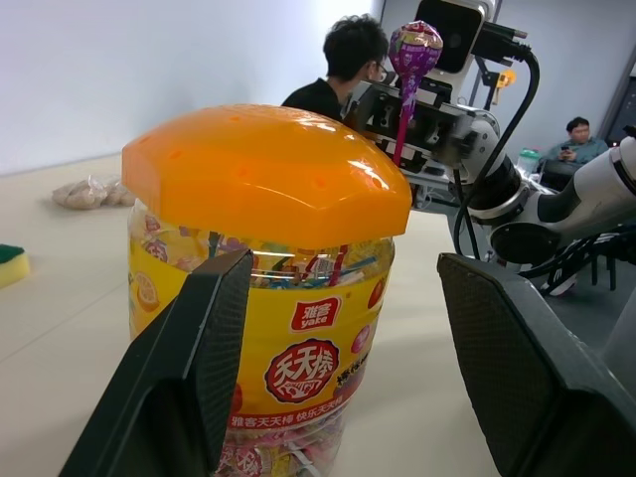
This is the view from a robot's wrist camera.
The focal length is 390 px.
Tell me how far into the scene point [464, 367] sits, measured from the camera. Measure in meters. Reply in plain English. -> Approximately 0.087 m.
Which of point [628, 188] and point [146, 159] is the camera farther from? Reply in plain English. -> That's point [628, 188].
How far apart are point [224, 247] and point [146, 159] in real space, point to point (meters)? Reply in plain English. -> I get 0.049 m.
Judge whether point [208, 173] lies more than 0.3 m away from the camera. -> nope
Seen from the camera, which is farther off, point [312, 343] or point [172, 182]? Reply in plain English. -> It would be point [312, 343].
